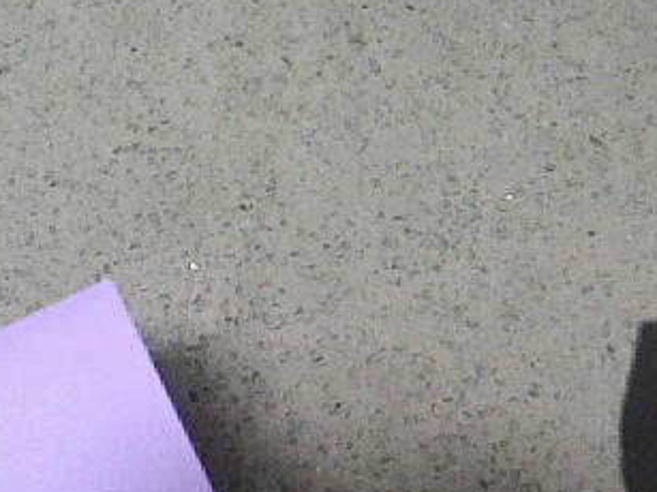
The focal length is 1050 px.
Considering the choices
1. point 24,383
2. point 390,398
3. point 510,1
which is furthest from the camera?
point 510,1

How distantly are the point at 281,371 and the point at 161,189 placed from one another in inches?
2.74

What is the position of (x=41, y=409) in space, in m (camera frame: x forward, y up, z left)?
(0.238, -0.036, 0.064)

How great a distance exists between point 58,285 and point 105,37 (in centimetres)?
9.2

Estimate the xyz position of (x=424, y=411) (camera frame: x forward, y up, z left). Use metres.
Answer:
(0.307, -0.046, -0.027)

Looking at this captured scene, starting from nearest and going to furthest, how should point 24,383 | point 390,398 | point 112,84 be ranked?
point 24,383
point 390,398
point 112,84

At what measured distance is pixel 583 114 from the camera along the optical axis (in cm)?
35.2

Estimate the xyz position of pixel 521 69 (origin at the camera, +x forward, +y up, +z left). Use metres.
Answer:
(0.358, 0.060, -0.066)

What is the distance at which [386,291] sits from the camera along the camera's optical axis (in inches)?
12.64

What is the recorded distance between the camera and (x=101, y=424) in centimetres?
23.8

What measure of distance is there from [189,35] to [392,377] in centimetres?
13.6

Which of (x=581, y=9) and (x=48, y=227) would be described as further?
(x=581, y=9)

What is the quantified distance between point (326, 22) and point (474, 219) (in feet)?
0.289

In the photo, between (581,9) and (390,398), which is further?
(581,9)

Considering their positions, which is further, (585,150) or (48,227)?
(585,150)

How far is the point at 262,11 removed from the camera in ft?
1.188

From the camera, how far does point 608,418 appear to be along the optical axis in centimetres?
30.9

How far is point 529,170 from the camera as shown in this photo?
34.2cm

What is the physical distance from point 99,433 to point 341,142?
0.140 meters

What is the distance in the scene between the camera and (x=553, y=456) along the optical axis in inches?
11.97

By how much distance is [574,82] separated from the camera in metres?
0.357

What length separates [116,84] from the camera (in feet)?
1.135

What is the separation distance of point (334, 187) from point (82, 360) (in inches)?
4.62
